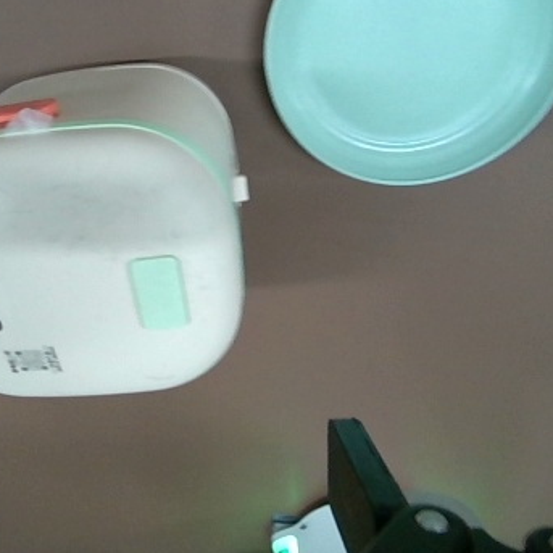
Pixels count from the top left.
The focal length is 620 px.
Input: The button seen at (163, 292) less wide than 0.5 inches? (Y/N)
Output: N
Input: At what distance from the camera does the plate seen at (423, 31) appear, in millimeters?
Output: 417 millimeters
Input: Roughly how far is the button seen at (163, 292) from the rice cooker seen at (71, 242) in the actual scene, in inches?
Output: 2.1 inches
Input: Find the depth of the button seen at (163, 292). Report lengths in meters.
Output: 0.318 meters
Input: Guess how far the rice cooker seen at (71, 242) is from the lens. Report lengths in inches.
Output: 12.2 inches
